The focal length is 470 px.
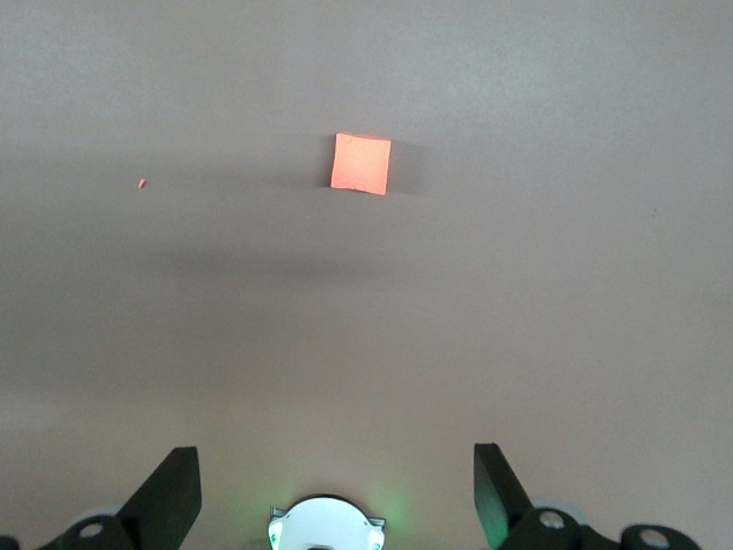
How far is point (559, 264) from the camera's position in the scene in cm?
60.5

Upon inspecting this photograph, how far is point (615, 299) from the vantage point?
616 mm

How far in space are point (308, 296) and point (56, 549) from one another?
54.0cm

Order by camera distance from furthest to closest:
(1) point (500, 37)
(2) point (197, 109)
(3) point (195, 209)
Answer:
(3) point (195, 209) → (2) point (197, 109) → (1) point (500, 37)

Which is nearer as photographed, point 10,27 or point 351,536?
point 10,27

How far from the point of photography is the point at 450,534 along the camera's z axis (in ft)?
2.490

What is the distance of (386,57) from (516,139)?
18.1 cm

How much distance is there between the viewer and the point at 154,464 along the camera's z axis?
74.2 centimetres

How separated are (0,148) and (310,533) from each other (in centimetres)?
67.4

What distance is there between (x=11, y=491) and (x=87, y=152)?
1.976 ft

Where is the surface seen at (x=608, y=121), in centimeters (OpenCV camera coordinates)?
(28.5, -18.1, 54.8)

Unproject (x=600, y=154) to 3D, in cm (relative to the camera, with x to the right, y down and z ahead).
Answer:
(28.3, -14.5, 56.0)

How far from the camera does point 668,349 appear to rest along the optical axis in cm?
63.5

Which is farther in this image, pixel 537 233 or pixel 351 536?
pixel 351 536

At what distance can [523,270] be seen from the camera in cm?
61.1

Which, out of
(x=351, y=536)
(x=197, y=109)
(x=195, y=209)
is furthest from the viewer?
(x=351, y=536)

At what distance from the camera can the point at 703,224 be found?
0.580 m

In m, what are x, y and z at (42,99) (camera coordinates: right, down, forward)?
(-0.397, -0.215, 0.572)

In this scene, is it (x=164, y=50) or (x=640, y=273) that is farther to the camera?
(x=640, y=273)

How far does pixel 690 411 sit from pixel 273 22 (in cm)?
76.4

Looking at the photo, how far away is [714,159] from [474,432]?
0.474m

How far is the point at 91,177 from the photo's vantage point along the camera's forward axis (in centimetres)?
60.0

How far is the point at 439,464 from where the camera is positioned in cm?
71.5
